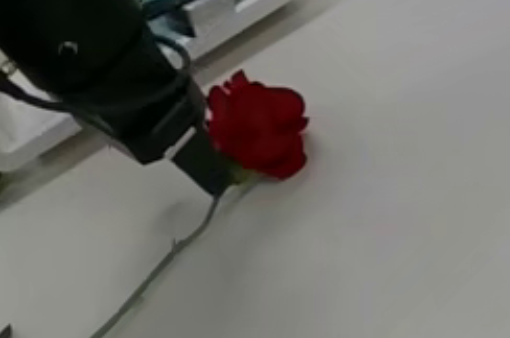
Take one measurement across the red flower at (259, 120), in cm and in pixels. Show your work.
True span ≈ 6.4 cm
Endpoints: (243, 166), (272, 87)
Span in pixels = √((272 - 243)² + (166 - 87)²) = 84 px
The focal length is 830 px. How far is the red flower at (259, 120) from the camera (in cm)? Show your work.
Distance = focal length × true span / span in pixels = 830 × 6.4 / 84 = 63.2 cm
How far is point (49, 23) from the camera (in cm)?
48.3
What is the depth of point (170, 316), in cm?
60.3
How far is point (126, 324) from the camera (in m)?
0.62
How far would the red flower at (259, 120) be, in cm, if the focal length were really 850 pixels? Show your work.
Distance = focal length × true span / span in pixels = 850 × 6.4 / 84 = 64.8 cm
